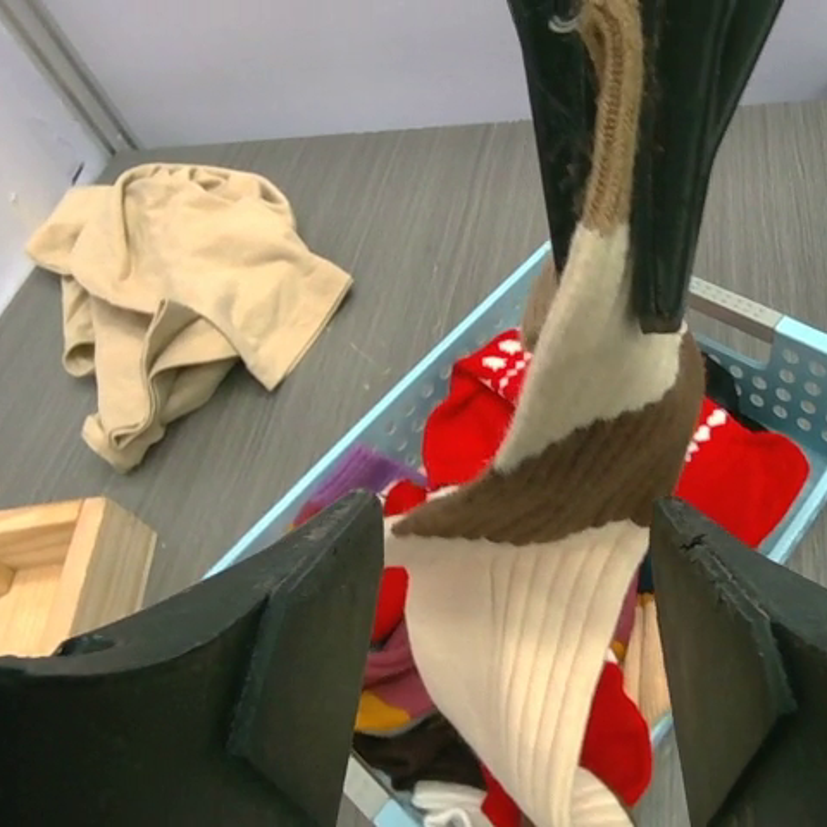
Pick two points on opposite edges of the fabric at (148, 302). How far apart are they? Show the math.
Actual size ≈ 20.6 cm
Edges: (64, 349), (293, 222)
Size in the image = sqrt((293 - 64)^2 + (349 - 222)^2) = 262 px
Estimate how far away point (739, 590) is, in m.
0.092
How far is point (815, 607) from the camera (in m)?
0.087
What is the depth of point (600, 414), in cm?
12.8
